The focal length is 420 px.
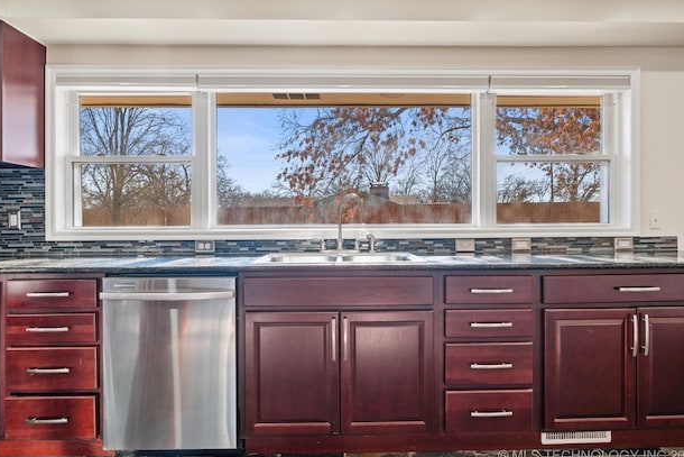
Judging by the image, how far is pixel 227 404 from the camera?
197 centimetres

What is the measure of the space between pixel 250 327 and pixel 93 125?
1.72m

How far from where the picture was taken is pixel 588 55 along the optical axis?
8.31 feet

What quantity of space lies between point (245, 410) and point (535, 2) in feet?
8.38

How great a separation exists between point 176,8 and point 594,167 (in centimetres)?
266

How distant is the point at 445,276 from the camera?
79.3 inches

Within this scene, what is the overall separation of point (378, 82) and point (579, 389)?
196cm

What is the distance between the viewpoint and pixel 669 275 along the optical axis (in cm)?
202

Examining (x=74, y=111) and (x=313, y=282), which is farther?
(x=74, y=111)

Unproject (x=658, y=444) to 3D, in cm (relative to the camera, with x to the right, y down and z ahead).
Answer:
(156, 106, 204)

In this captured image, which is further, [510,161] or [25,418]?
[510,161]

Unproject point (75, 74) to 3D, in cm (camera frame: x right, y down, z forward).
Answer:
(-159, -92, 249)

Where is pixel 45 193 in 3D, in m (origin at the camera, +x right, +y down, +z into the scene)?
(-1.78, -0.21, 2.51)

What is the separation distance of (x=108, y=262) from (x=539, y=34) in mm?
2682

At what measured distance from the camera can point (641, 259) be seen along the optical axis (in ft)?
6.98

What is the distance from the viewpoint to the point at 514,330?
201 cm

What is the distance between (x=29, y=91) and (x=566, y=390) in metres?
3.29

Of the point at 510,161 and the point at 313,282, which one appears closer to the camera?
the point at 313,282

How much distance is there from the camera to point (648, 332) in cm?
200

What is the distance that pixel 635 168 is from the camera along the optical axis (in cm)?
254

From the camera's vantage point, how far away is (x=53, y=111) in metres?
2.51
